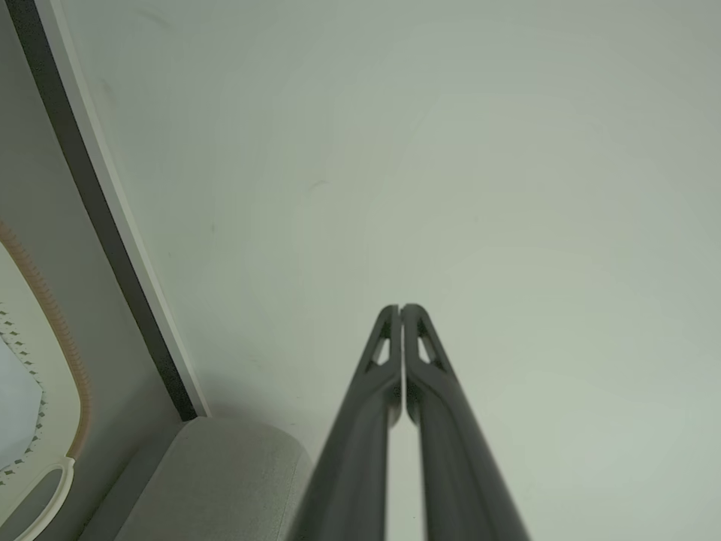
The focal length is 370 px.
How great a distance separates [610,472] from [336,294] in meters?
0.834

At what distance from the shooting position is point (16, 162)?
1.672 ft

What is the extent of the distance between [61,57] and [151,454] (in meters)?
0.622

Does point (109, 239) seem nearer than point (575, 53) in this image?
No

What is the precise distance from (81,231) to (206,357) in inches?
12.38

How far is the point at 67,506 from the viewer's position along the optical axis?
56.7 cm

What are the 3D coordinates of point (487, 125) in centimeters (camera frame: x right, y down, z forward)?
(17.3, -19.9, 49.4)

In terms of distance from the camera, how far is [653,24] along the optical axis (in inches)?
16.10

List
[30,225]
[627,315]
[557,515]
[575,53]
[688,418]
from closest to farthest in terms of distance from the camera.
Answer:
[575,53], [30,225], [627,315], [688,418], [557,515]

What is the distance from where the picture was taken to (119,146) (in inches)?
22.37

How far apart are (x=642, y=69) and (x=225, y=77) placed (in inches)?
21.18

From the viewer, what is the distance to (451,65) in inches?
18.31

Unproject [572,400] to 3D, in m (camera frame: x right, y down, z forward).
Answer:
(0.448, 0.274, 0.722)

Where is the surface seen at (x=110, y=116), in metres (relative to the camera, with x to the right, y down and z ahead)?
(-0.351, -0.218, 0.547)

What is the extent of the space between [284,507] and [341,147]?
0.565 meters

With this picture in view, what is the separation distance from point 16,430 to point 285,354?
0.404 metres

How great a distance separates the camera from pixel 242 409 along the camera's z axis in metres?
0.842

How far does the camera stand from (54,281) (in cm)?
56.5

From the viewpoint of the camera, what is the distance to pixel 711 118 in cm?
44.4

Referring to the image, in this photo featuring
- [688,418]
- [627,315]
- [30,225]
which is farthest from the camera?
[688,418]

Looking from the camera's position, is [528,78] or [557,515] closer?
[528,78]

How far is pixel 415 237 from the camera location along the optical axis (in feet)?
1.930

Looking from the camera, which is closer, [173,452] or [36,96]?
[36,96]
